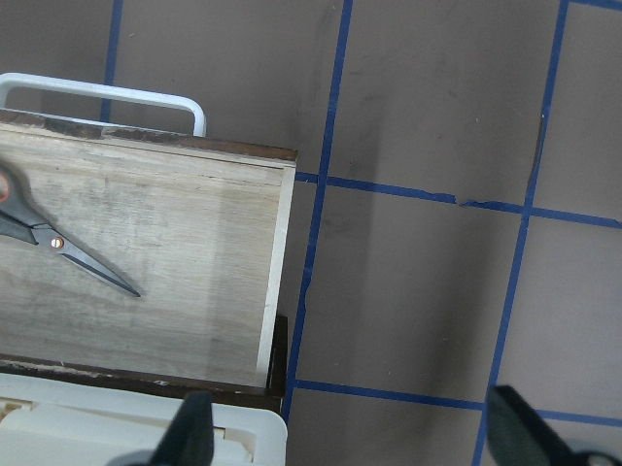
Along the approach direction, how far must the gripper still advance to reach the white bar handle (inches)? 7.8 inches
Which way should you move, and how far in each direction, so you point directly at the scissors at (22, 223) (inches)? left 10.1 inches / up 1.7 inches
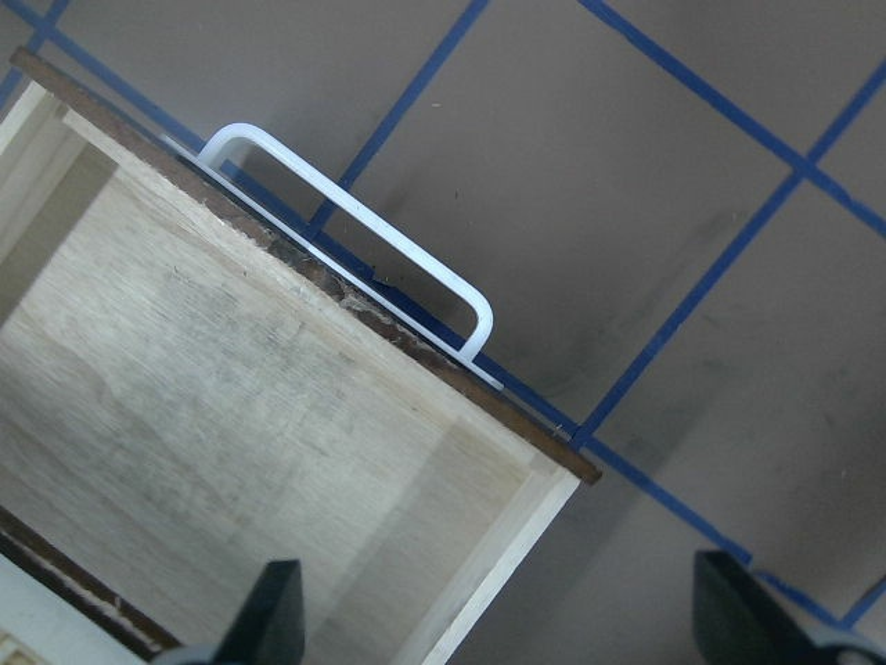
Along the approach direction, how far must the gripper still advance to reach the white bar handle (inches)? 6.4 inches
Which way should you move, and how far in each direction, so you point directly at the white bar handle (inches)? left 4.6 inches / up 5.4 inches
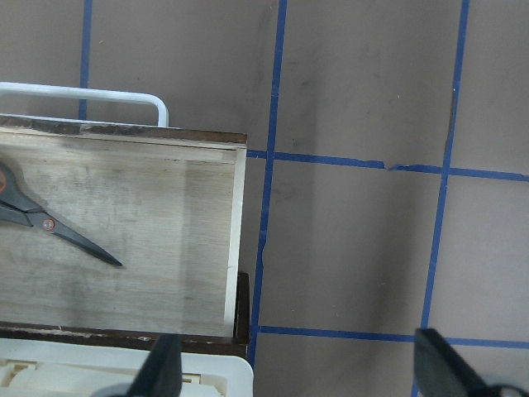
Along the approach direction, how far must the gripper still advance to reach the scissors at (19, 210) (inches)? 8.6 inches
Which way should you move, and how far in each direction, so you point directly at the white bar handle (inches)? left 8.7 inches / up 5.4 inches
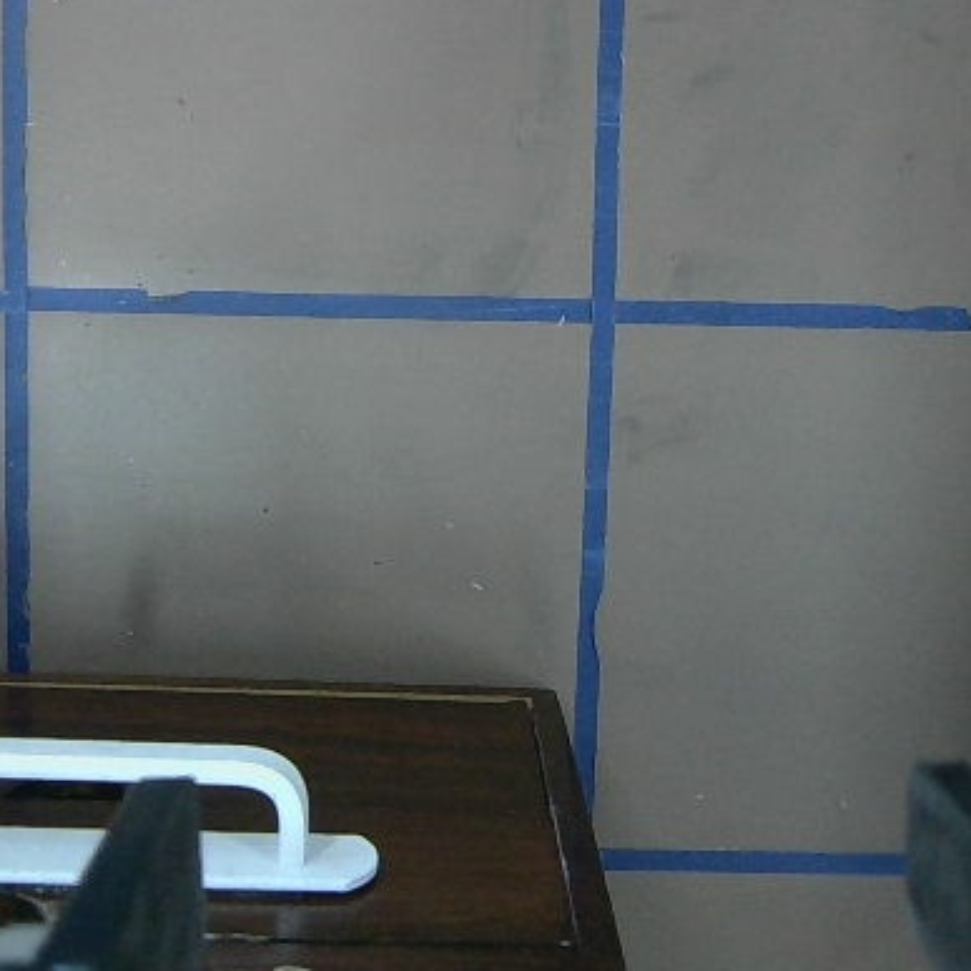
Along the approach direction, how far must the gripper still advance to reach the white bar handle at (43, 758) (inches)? 6.4 inches
